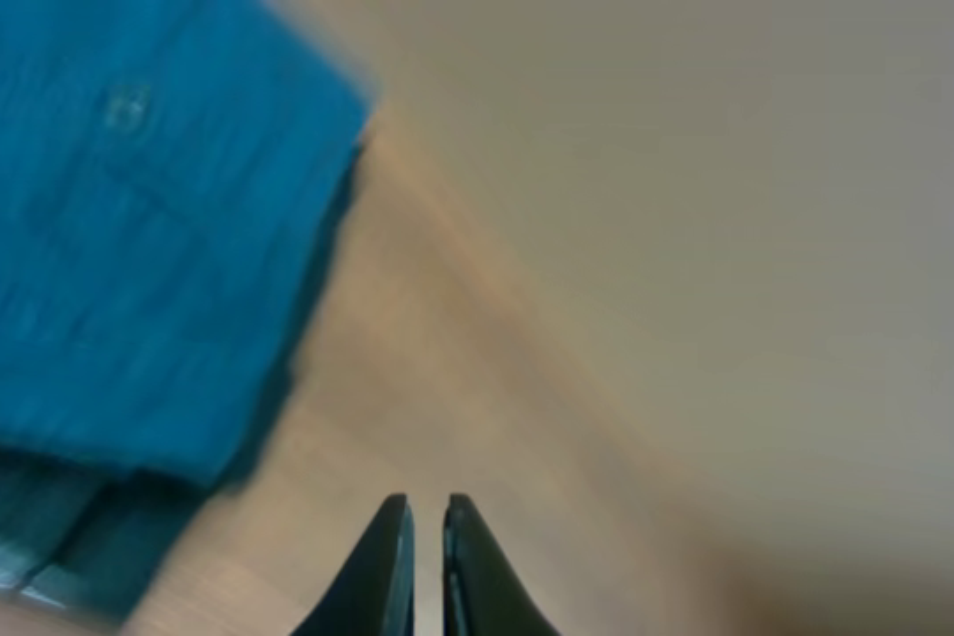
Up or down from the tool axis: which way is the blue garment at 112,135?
Up.
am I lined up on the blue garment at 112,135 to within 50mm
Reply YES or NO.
NO
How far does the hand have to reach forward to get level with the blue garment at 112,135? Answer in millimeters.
About 136mm.
